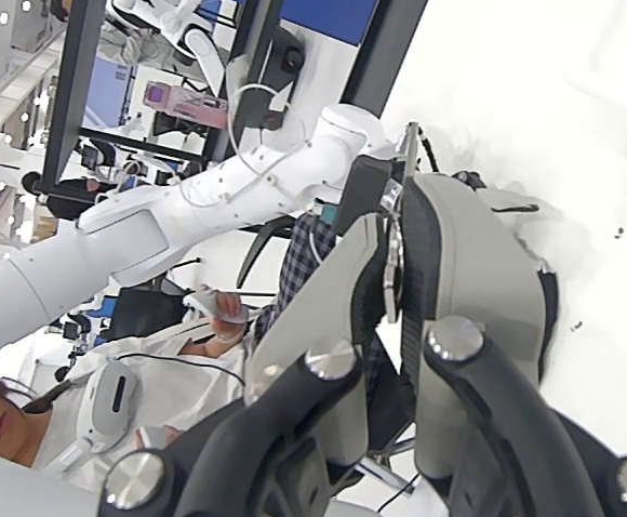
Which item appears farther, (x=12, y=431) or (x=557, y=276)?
(x=12, y=431)

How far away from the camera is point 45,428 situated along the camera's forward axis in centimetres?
100.8

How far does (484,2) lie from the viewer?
0.560 metres

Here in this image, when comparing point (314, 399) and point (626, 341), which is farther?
point (626, 341)

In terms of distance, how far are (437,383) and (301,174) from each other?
0.500m

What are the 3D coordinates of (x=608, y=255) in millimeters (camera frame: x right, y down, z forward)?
(227, -1, 371)

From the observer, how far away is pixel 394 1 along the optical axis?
124.1 centimetres

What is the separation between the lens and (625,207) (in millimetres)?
360

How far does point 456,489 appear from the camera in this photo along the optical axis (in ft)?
0.294

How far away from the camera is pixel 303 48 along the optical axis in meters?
3.057

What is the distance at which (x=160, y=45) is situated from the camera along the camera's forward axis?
2.804 metres

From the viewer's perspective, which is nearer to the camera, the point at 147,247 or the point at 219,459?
the point at 219,459

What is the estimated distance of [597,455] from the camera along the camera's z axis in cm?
7.2

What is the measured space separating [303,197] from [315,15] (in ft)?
5.680

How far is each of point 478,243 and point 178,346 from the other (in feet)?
3.586

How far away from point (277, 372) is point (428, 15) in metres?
0.701

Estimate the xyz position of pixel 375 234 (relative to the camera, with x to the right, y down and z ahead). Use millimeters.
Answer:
(14, -6, 120)

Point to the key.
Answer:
[395, 270]
